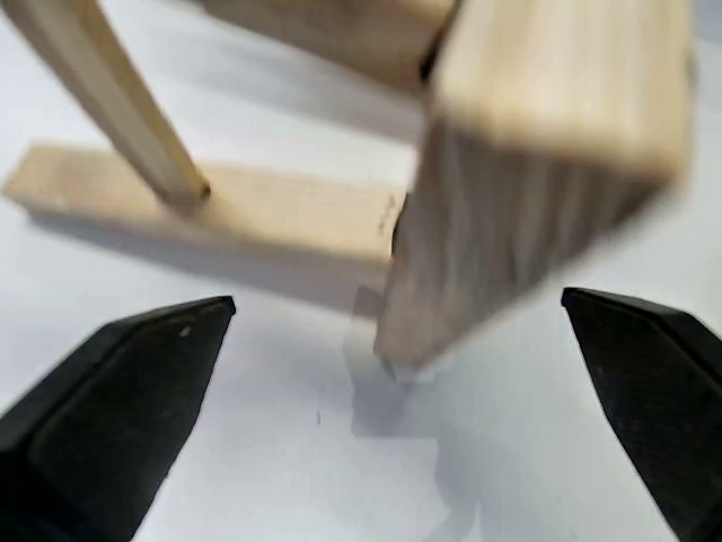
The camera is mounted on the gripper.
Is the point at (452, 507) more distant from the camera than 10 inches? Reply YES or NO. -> NO.
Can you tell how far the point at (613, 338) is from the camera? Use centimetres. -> ~7.9 centimetres.
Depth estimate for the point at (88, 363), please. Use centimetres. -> ~5.8 centimetres.
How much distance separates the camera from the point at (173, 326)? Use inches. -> ~2.9 inches.
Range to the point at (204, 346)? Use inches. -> ~3.4 inches.
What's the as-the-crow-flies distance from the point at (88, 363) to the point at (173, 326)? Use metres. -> ~0.017 metres.
